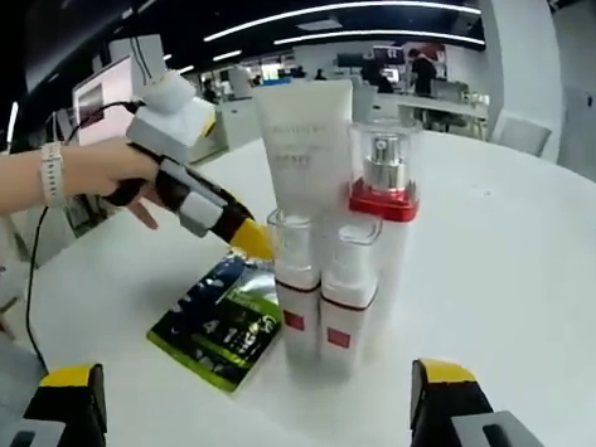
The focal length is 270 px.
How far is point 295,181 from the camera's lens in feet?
0.526

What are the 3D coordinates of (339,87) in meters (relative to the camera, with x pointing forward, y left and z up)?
(0.128, -0.024, 0.072)

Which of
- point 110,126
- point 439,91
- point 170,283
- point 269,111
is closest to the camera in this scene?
point 269,111

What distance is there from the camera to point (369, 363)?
182 millimetres

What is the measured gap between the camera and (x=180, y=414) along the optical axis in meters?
0.146

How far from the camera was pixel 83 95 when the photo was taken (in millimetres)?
569

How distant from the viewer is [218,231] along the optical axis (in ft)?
0.765

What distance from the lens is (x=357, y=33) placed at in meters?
3.871

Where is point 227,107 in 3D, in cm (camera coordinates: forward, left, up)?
(280.1, 76.4, 135.4)

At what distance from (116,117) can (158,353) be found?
2.153 ft

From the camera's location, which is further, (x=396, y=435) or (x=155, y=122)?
(x=155, y=122)

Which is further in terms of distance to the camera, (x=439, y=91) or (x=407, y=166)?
(x=439, y=91)

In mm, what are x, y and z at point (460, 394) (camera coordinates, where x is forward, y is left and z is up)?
(67, -61, -57)

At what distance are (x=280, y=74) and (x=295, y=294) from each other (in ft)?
17.618

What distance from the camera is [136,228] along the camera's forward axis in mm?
421

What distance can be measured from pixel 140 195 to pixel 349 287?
0.730 feet

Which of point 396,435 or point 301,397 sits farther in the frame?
point 301,397

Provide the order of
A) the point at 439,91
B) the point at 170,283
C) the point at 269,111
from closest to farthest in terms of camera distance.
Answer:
the point at 269,111 < the point at 170,283 < the point at 439,91

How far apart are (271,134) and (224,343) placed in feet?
0.560

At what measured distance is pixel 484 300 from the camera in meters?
0.218

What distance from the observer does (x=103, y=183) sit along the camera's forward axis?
19.0 centimetres

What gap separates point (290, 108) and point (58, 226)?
5.857 feet

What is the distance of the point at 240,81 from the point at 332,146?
412.2 centimetres
